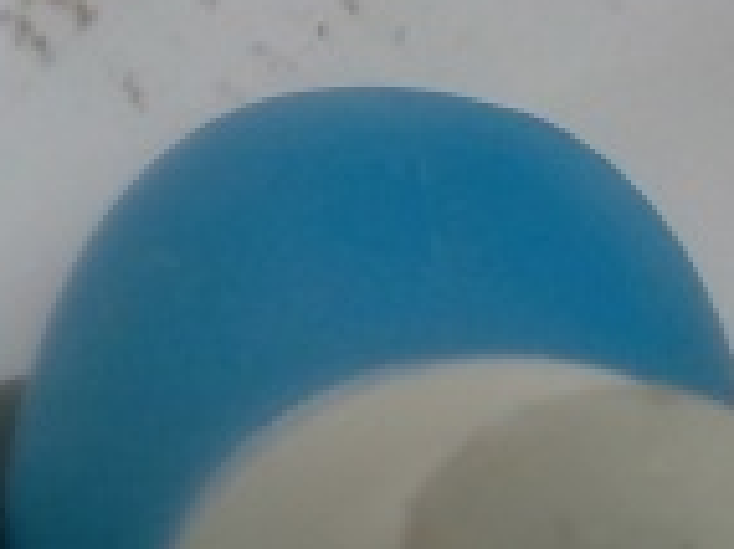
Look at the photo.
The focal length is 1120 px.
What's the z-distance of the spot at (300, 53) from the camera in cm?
26.4 cm

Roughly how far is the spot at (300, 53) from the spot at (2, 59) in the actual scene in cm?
6.8 cm

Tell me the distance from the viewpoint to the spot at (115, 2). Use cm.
25.7 cm

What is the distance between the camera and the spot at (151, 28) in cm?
25.8 cm

